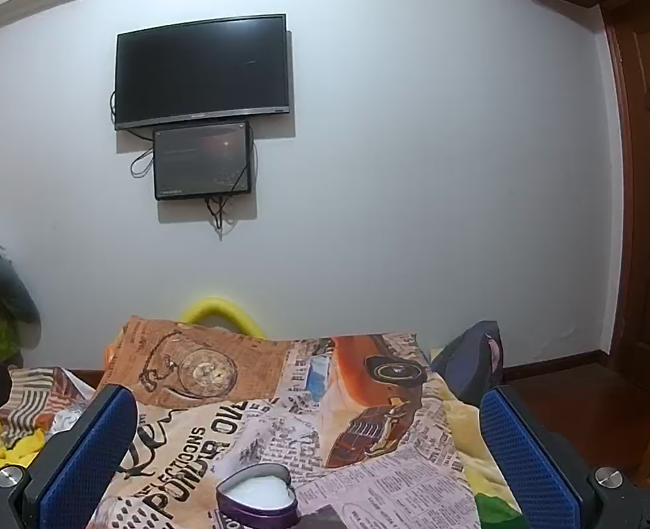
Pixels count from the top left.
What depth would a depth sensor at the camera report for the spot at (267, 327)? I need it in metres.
I'd say 1.71 meters.

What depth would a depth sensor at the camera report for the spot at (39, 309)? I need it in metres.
I'd say 1.58 meters.

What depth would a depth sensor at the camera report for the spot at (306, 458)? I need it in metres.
I'd say 0.54 meters.

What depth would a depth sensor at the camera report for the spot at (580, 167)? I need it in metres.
I'd say 1.75 meters.

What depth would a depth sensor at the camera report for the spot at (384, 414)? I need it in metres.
I'd say 0.70 meters.

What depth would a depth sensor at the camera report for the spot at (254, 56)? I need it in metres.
I'd say 1.46 meters.

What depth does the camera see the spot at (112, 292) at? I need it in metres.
1.62 meters or so.

